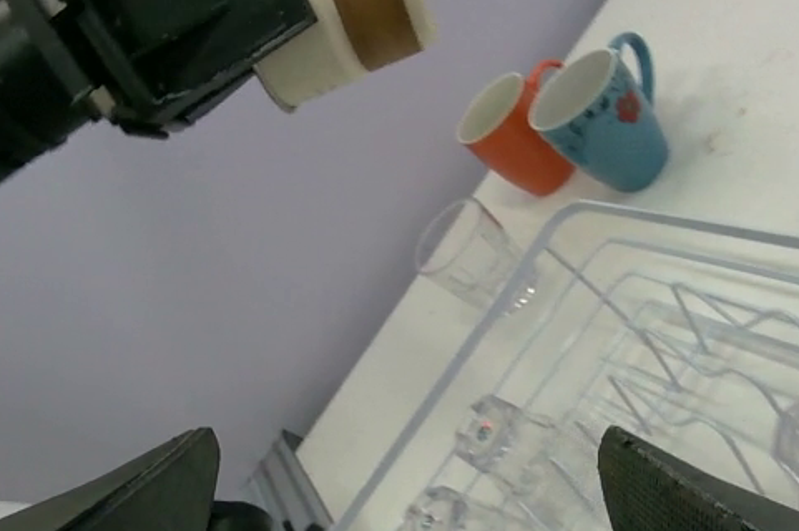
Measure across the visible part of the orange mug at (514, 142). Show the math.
Physical size ~ 10.8 cm
Edges: (507, 74), (520, 188)
Size in pixels = sqrt((520 - 507)**2 + (188 - 74)**2) = 115 px
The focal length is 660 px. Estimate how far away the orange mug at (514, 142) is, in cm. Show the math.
Distance from the camera = focal length * physical size / size in pixels = 660 * 10.8 / 115 = 62.0 cm
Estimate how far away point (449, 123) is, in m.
0.775
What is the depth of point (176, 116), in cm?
29.8
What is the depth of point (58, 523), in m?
0.089
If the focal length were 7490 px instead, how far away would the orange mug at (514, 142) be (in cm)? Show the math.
Distance from the camera = focal length * physical size / size in pixels = 7490 * 10.8 / 115 = 703.4 cm
